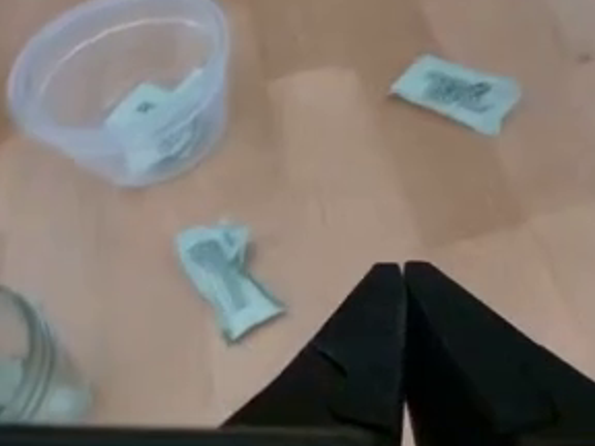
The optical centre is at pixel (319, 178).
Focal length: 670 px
With axes x right, y down, z forward, give the vector in inches that goes from the camera to the wider white plastic cup. Answer: -4.2, -2.2, 14.0
Express the location of the light green Stevia packet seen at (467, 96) relative to the camera as a 3D vector in inches, with the axes being x right, y down, z forward. Answer: 2.9, -1.6, 13.0
